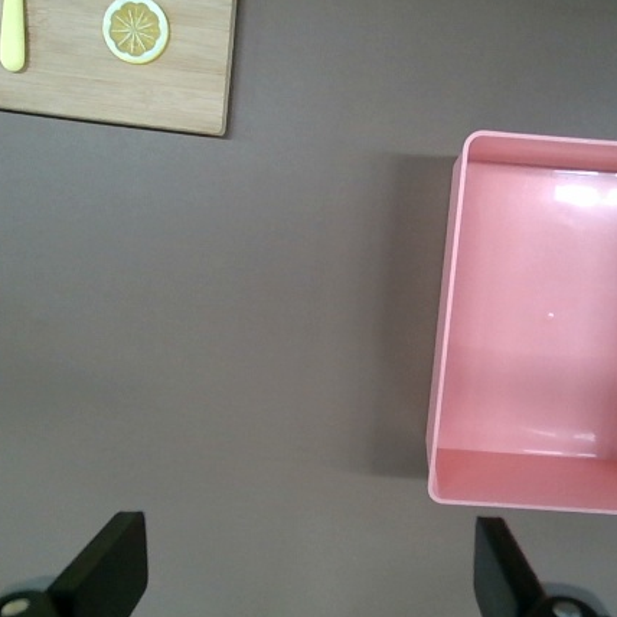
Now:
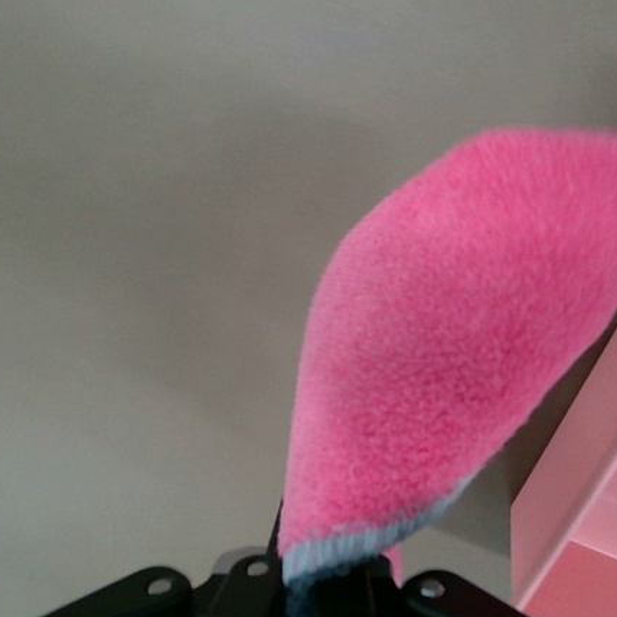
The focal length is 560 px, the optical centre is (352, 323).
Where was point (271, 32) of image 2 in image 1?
[180, 191]
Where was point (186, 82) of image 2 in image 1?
[137, 234]
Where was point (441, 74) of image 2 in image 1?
[284, 185]
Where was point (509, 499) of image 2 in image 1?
[424, 434]
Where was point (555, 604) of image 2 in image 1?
[465, 481]
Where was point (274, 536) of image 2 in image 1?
on the gripper
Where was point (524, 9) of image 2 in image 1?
[317, 139]
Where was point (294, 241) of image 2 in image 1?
[230, 308]
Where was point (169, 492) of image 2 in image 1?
[195, 516]
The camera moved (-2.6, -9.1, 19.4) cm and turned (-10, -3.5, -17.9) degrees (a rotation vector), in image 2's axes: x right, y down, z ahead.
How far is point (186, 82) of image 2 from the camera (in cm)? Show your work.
In image 1: (137, 234)
Lens distortion: small
With the camera's turn undone = (137, 234) rotated by (10, 3.5, 17.9) degrees = (219, 74)
Disparity in x = 219 - 186 = 33 px
Pixels from centre = 219 - 352 = -133 px
Depth = (focal length × move right - pixels from centre × move ahead) / disparity = (560 × (-2.6) - (-133) × 19.4) / 33 = (-1456 - (-2580.2)) / 33 = 1124.2 / 33 = 34.1 cm
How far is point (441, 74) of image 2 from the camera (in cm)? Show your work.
In image 1: (284, 185)
Lens distortion: small
With the camera's turn undone = (284, 185) rotated by (10, 3.5, 17.9) degrees = (379, 68)
Disparity in x = 379 - 441 = -62 px
Pixels from centre = 379 - 352 = 27 px
Depth = (focal length × move right - pixels from centre × move ahead) / disparity = (560 × (-2.6) - 27 × 19.4) / (-62) = (-1456 - 523.8) / (-62) = -1979.8 / (-62) = 31.9 cm
